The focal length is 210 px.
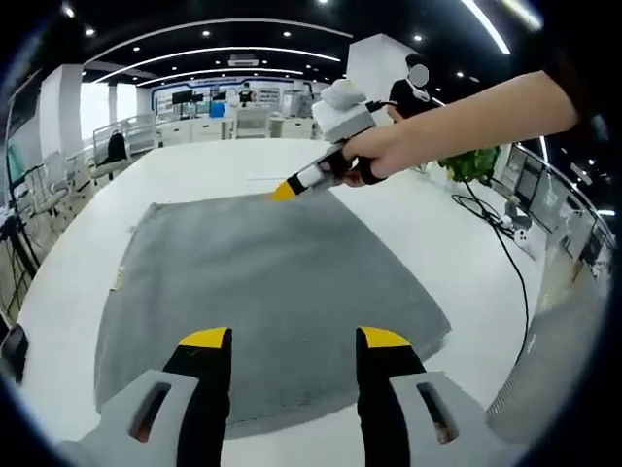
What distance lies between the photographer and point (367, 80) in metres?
2.695

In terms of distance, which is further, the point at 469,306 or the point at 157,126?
the point at 157,126

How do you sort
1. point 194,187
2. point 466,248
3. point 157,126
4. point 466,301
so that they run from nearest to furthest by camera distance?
point 466,301, point 466,248, point 194,187, point 157,126

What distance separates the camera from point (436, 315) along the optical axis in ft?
0.627

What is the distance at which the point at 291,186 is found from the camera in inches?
11.34

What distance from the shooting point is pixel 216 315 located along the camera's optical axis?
6.94 inches

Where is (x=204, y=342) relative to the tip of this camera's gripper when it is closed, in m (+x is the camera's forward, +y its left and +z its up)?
(-0.040, 0.046, -0.003)

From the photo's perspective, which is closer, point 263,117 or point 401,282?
point 401,282

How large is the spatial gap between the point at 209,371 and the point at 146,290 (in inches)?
7.16

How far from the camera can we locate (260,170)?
1.700 feet

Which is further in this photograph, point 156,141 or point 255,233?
point 156,141

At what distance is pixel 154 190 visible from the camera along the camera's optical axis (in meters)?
0.385

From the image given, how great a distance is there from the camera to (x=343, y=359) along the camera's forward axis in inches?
6.11

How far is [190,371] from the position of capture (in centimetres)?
6.1

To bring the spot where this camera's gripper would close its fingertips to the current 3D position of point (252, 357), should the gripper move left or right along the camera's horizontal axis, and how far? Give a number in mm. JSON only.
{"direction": "left", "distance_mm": 40}

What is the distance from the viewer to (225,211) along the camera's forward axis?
33.2 centimetres

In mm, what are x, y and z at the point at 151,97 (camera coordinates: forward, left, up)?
(3774, 4495, 4095)

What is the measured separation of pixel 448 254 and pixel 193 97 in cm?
615.4

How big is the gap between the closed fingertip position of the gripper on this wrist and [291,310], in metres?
0.074

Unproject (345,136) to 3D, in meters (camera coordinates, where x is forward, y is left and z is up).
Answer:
(0.228, -0.053, 0.121)

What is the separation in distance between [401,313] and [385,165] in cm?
17.0

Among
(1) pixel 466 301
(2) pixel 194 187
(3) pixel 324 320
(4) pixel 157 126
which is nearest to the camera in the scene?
(3) pixel 324 320

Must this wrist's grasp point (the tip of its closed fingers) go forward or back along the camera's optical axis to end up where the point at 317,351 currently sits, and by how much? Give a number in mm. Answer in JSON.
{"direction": "forward", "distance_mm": 36}

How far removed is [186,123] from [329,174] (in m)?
2.666

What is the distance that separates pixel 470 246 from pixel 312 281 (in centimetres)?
37.1

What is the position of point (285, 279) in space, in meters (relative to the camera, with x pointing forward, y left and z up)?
(0.227, 0.019, -0.049)

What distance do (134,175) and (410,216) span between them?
2.570ft
